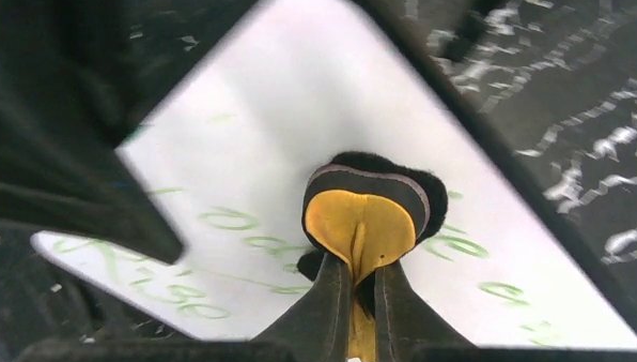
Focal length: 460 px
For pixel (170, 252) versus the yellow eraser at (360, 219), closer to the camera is the yellow eraser at (360, 219).
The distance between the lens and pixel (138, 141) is 0.153 meters.
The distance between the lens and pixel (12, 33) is 0.108 meters.
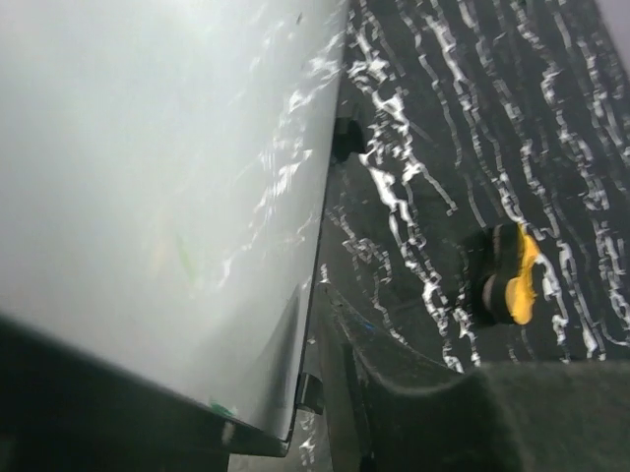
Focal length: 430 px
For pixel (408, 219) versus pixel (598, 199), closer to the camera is pixel (408, 219).
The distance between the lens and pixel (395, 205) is 0.288 meters.
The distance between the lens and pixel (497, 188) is 0.360 meters.
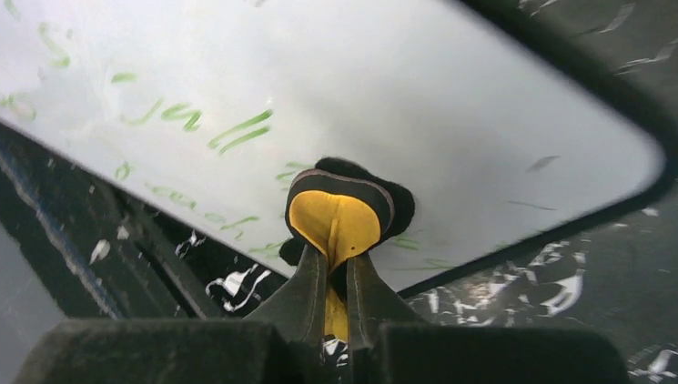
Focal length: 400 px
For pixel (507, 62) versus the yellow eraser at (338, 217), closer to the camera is pixel (507, 62).
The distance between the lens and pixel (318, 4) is 0.089 meters.
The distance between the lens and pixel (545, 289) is 0.211 meters.
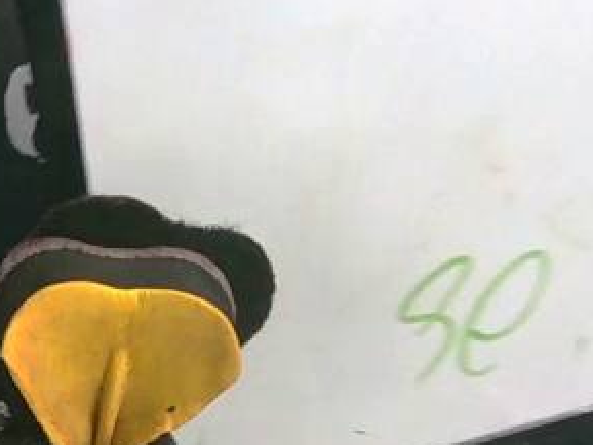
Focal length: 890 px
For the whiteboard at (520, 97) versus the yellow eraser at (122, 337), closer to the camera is the yellow eraser.
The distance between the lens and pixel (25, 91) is 0.185 meters.
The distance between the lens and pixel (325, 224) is 0.158 meters.
